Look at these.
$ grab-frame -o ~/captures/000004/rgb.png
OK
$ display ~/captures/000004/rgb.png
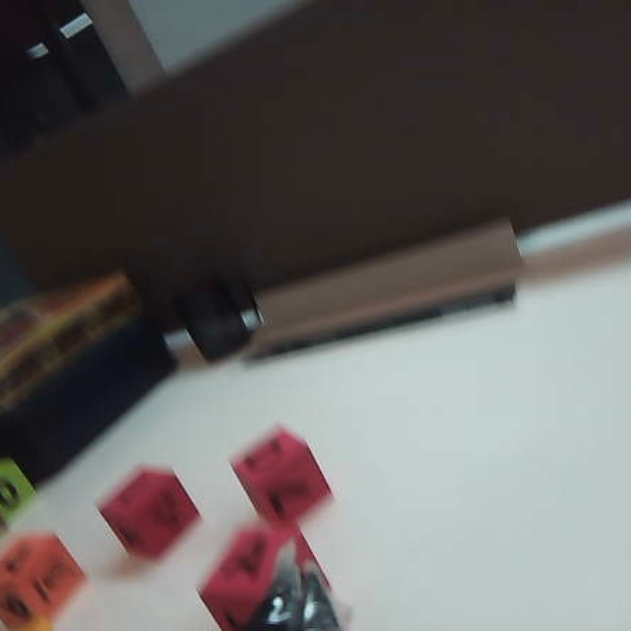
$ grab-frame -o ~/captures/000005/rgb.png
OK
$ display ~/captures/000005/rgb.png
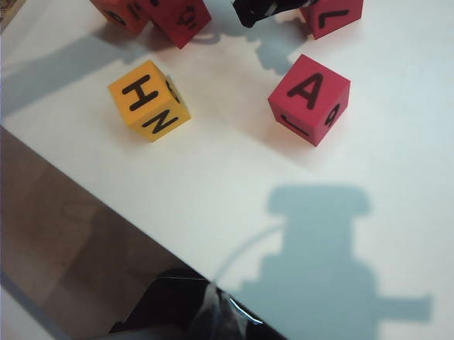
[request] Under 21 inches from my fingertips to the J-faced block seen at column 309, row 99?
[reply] Yes
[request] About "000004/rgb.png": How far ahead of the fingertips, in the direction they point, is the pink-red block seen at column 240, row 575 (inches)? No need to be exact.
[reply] 8
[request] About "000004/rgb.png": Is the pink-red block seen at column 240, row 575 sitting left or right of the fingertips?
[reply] left
